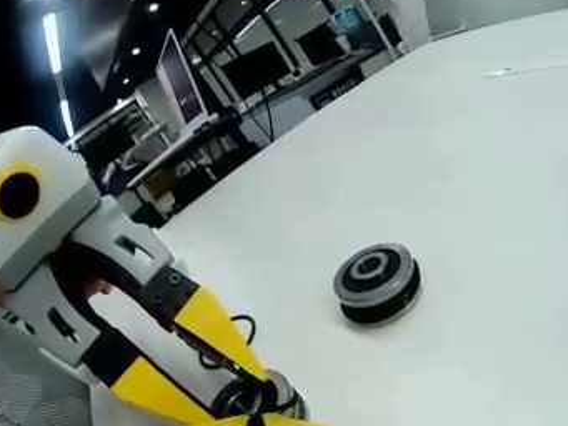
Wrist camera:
What's the camera depth reading for the spot at pixel (72, 180)? Report lengths in feet.
Answer: It's about 0.5 ft away.
How far is the spot at pixel (52, 39) to the spot at pixel (72, 180)? Report lengths in feet.
Answer: Around 11.1 ft.
If I'm looking through this camera, how far away is the spot at pixel (52, 39)? Report lengths in feet.
Answer: Around 7.9 ft.
